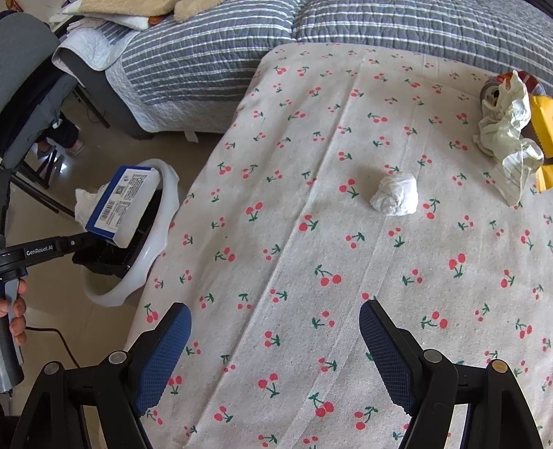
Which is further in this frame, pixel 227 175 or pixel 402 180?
pixel 227 175

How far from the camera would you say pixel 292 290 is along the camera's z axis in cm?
16.5

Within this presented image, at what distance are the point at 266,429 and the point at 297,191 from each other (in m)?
0.17

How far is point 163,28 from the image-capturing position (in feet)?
1.22

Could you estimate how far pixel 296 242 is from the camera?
17.8 centimetres

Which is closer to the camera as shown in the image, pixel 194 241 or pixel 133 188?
pixel 194 241

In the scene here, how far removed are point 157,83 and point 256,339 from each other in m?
0.58

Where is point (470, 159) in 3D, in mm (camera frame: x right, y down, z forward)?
(163, -62, 163)

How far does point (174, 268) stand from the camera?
8.06 inches

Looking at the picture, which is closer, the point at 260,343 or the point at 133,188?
the point at 260,343

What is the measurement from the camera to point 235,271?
0.18 meters

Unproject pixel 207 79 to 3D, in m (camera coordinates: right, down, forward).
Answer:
(-0.135, -0.296, 0.418)

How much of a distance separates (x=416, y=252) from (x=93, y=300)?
30.9cm

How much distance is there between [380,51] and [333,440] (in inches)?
15.00

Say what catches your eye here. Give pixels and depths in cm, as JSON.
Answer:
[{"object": "cherry-print cloth", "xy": [294, 166], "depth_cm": 20.4}, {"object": "crumpled tissue", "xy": [395, 193], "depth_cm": 15.3}, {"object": "white bin", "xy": [162, 221], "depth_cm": 21.6}]

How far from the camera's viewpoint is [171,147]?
759 millimetres

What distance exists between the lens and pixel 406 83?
0.21 m

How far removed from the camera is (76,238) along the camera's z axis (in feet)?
0.65
